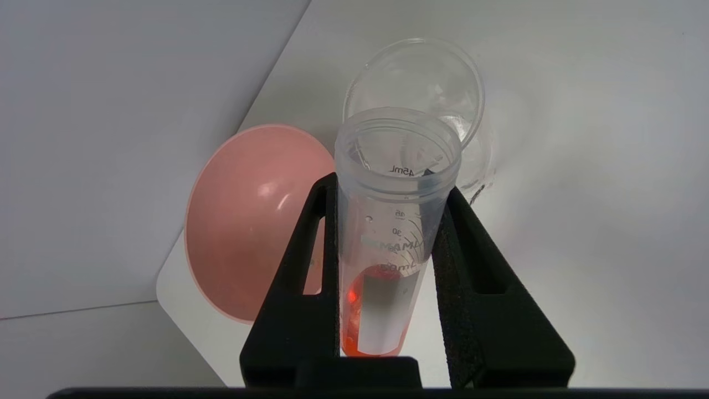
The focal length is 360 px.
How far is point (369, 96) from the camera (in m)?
0.22
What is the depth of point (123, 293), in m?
0.38
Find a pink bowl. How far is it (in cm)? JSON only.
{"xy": [264, 168], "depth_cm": 31.5}
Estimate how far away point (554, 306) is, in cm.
24.7
